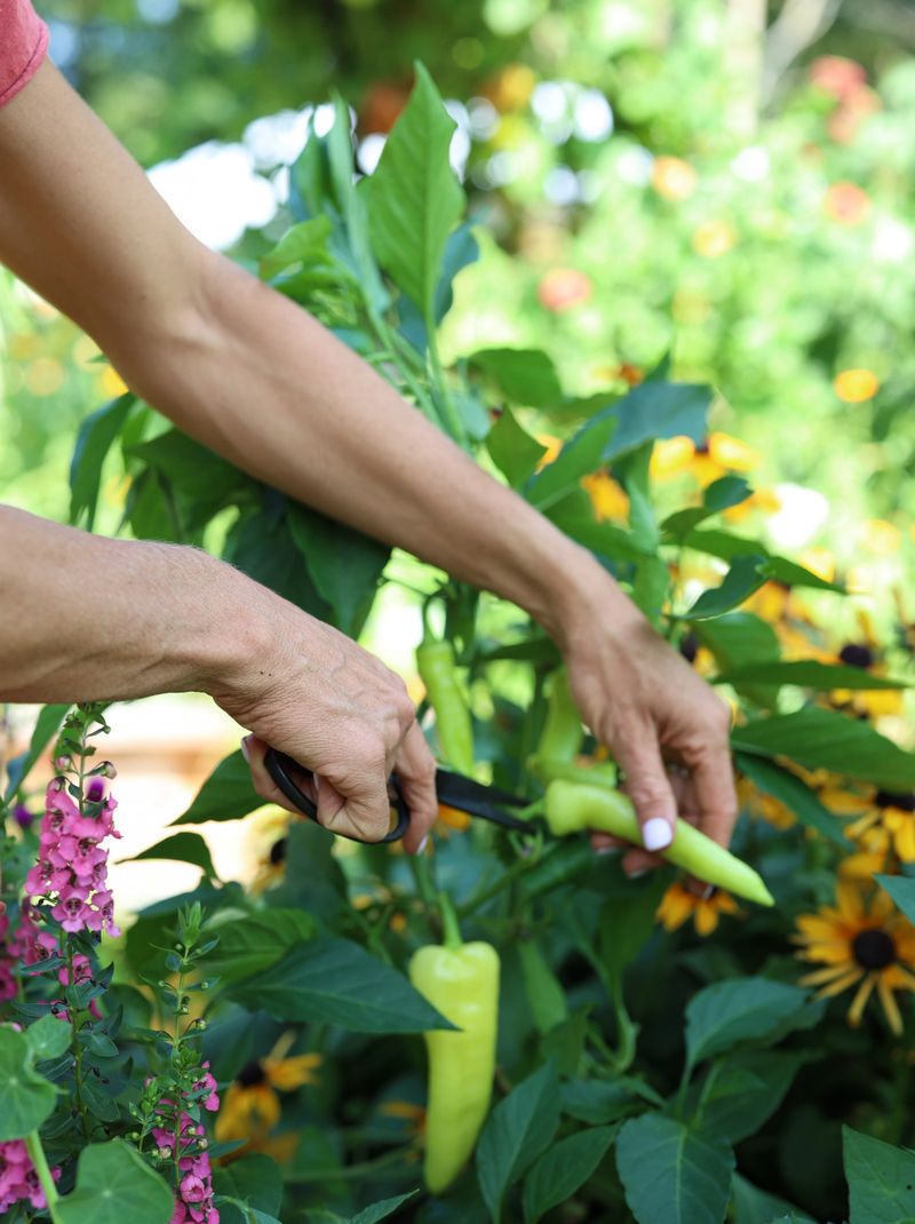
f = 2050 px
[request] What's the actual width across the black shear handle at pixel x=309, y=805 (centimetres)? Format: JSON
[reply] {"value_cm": 4.2}
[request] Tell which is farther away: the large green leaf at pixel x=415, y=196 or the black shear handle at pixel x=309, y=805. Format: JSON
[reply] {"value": "large green leaf"}
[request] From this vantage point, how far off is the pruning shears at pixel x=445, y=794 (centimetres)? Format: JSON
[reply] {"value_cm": 107.5}
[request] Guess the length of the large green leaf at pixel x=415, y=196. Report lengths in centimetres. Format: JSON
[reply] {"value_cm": 13.9}
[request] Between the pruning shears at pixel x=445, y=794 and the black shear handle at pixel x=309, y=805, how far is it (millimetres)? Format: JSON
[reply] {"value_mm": 121}
